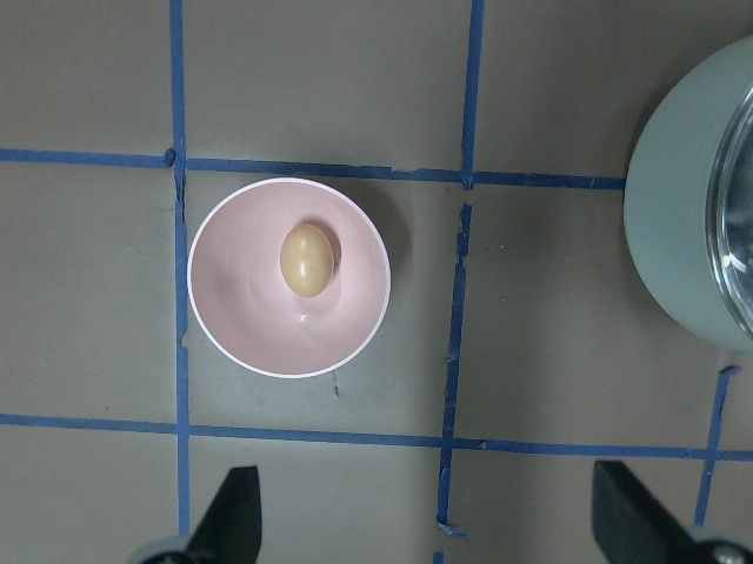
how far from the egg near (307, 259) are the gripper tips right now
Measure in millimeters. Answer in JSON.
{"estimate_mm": 286}
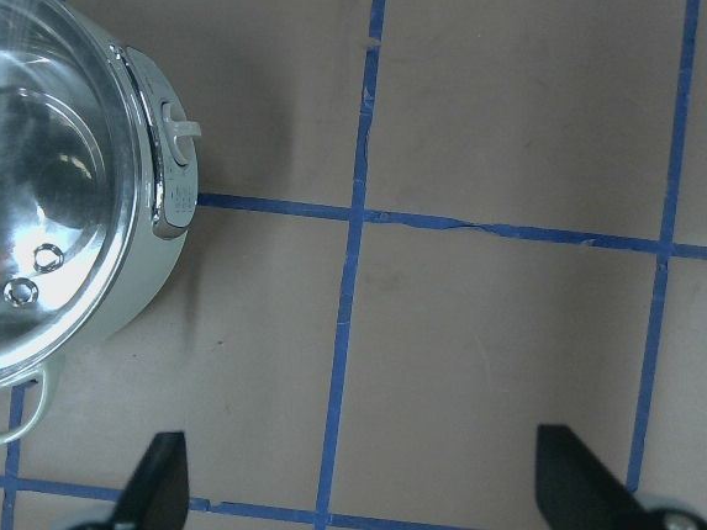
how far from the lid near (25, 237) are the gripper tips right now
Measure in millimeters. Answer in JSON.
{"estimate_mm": 325}
